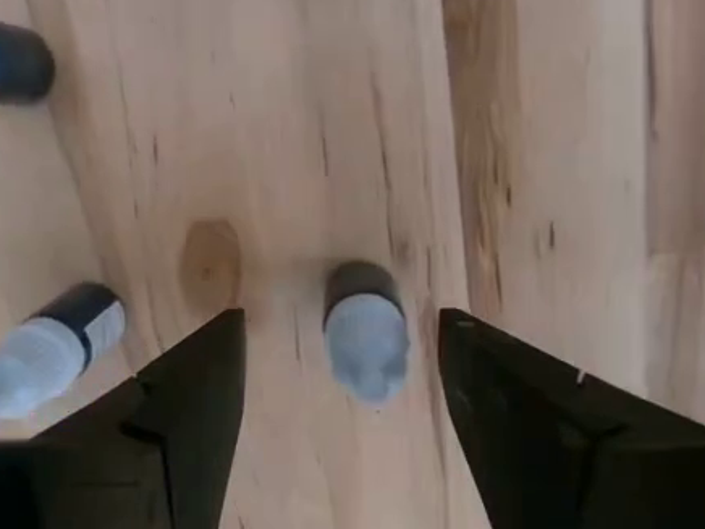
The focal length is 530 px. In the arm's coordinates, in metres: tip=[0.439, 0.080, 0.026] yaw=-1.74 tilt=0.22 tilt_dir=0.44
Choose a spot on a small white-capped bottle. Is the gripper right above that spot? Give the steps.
Small white-capped bottle: at (366, 325)
Spot straight below the gripper: (348, 329)
Error right in the image: about 0.004 m
Error up in the image: about 0.003 m
Image right, in the arm's axes = (cos(yaw), sin(yaw)) = (cos(-1.74), sin(-1.74)) = (-0.168, -0.986)
Image up, in the arm's axes = (-sin(yaw), cos(yaw)) = (0.986, -0.168)
Move = error right * image right + error up * image up = 0.004 * (-0.168, -0.986) + 0.003 * (0.986, -0.168) = (0.002, -0.004) m
Target = tip + move = (0.439, 0.080) + (0.002, -0.004) = (0.441, 0.076) m
Length of the move = sqrt(0.002^2 + (-0.004)^2) = 0.004 m
Lined up (within 0.02 m)? 0.004 < 0.02, so yes
